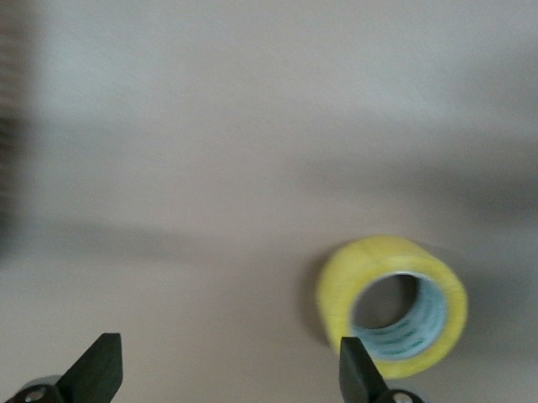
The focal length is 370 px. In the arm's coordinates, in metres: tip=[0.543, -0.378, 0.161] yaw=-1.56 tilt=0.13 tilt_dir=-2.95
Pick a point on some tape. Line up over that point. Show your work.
Tape: pixel (403, 348)
Where the gripper would land: (238, 247)
Offset right in the picture ~ 0.138 m
Offset up in the picture ~ -0.083 m
Picture right, in the arm's axes = (cos(yaw), sin(yaw)) = (cos(-1.56), sin(-1.56)) = (0.011, -1.000)
Picture up, in the arm's axes = (-sin(yaw), cos(yaw)) = (1.000, 0.011)
Move = offset right * picture right + offset up * picture up = 0.138 * (0.011, -1.000) + (-0.083) * (1.000, 0.011) = (-0.081, -0.139) m
Goal = tip + move = (0.543, -0.378) + (-0.081, -0.139) = (0.462, -0.517) m
Distance to move = sqrt((-0.081)**2 + (-0.139)**2) = 0.161 m
Already lined up (within 0.02 m)? 0.161 >= 0.02, so no
